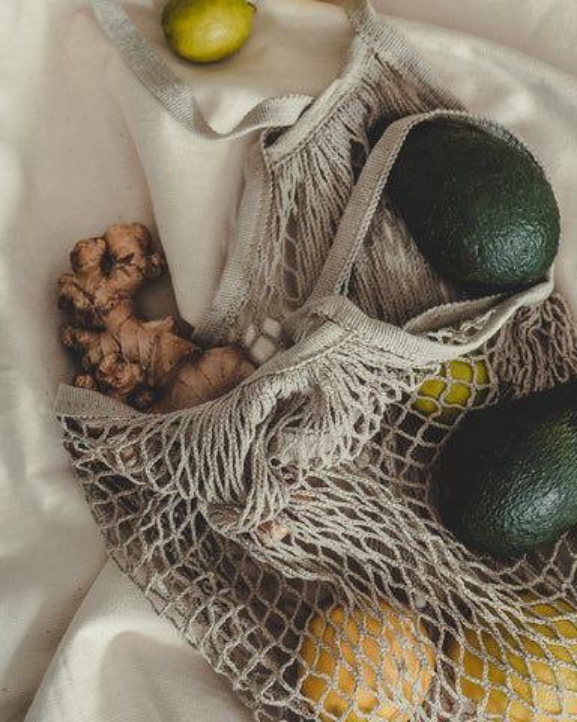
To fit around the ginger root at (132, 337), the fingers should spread 0.088 m.
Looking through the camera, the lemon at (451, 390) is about 0.615 m away.
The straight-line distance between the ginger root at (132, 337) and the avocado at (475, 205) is 0.226 m.
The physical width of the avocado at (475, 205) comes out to 0.084 m.
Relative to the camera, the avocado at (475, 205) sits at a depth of 0.584 m.
